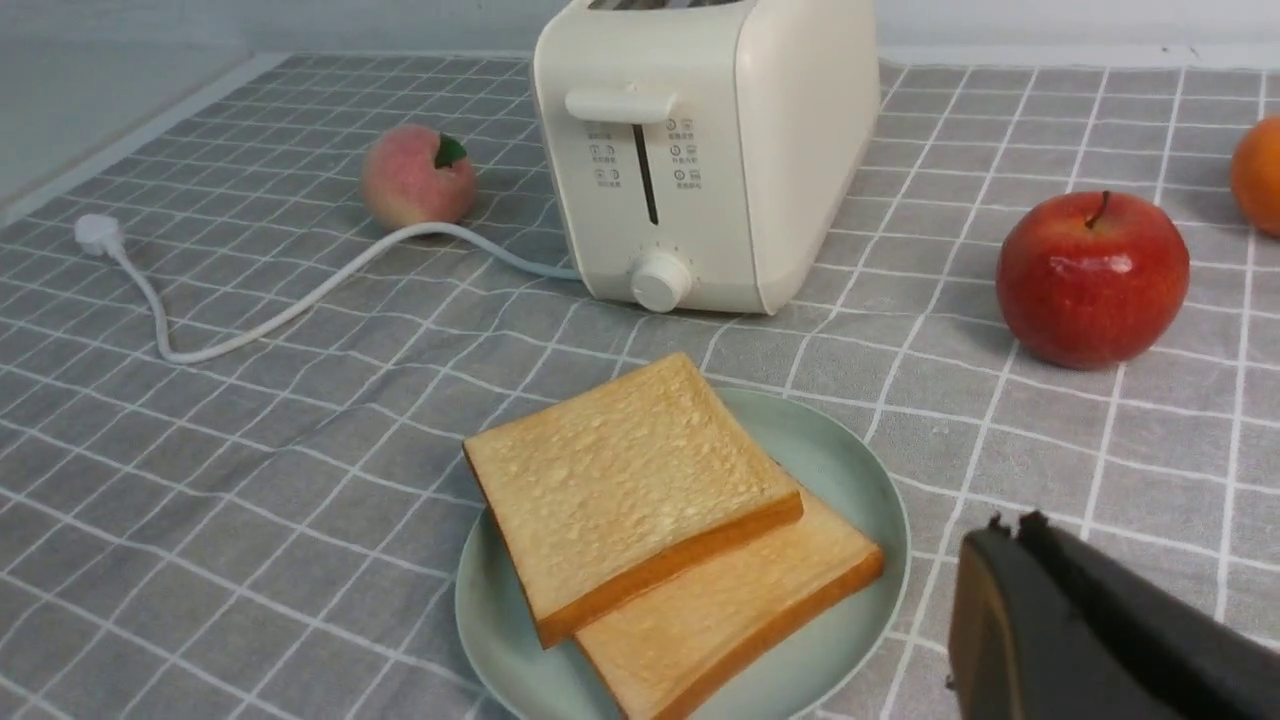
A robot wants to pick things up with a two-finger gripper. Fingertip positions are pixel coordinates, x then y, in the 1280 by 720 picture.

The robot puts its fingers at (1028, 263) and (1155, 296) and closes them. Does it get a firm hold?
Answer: No

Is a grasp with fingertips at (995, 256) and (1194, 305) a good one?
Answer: Yes

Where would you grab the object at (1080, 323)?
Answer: [[984, 273], [1201, 288]]

